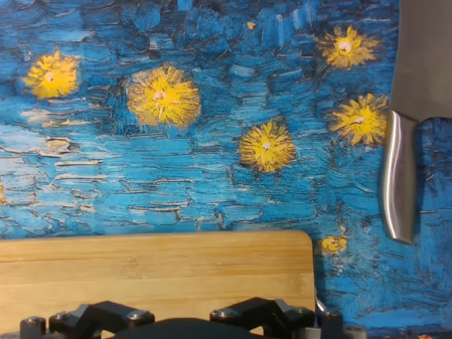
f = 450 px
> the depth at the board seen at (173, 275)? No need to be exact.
Measured from the camera, the board seen at (173, 275) is 41 cm away.
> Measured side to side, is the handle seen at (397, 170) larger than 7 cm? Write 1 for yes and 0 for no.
0
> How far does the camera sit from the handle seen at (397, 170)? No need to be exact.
Measured from the camera, the handle seen at (397, 170) is 42 cm away.
